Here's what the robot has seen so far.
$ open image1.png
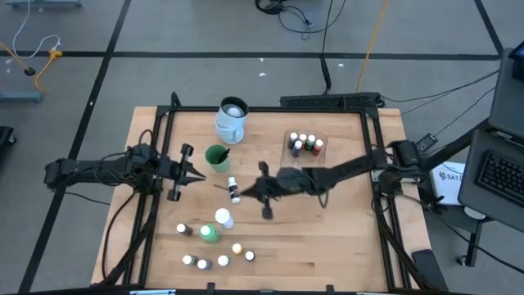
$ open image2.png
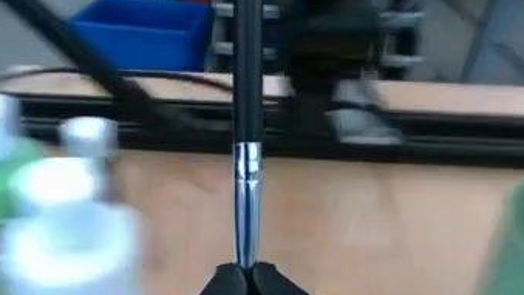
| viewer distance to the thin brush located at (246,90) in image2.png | 11 centimetres. |
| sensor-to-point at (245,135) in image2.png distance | 11 centimetres. |
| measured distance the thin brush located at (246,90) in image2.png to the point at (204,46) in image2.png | 204 centimetres. |
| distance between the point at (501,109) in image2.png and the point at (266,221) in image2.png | 34 centimetres. |
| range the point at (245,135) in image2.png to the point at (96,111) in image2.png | 42 centimetres. |
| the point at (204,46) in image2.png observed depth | 209 centimetres. |
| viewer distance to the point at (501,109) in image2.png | 60 centimetres. |
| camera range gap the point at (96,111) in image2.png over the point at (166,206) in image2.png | 9 centimetres. |
